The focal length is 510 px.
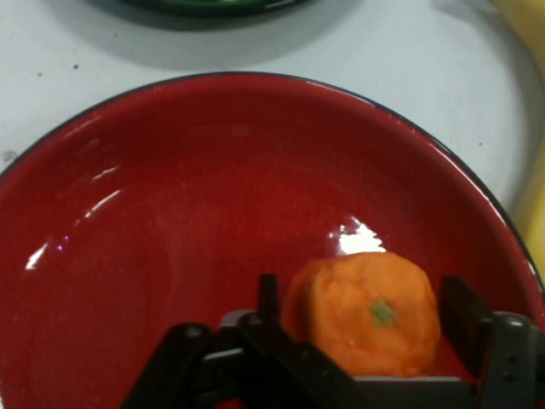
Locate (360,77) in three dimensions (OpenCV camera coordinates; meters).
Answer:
(0.047, -0.068, 0.278)

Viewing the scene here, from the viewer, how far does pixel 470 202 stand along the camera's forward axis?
225mm

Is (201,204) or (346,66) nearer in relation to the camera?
(201,204)

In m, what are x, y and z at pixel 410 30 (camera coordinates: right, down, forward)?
(0.077, -0.097, 0.289)

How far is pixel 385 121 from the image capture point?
227 millimetres

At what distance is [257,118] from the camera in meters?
0.240

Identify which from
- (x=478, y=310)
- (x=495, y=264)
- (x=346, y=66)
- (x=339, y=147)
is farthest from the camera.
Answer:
(x=346, y=66)

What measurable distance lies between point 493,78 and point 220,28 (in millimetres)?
151

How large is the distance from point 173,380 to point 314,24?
0.763 ft

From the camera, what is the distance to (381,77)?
0.278 meters

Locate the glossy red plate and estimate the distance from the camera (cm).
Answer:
(170,212), 24.7 cm

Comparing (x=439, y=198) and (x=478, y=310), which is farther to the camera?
(x=439, y=198)

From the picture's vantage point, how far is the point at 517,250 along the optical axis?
216mm

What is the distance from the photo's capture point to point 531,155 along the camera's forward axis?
0.844 ft

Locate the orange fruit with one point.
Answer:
(367, 327)

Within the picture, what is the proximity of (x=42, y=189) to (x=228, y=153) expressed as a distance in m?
0.085

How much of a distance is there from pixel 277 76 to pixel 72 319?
5.56 inches

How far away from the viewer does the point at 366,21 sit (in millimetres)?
292

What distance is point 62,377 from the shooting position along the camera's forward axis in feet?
0.727
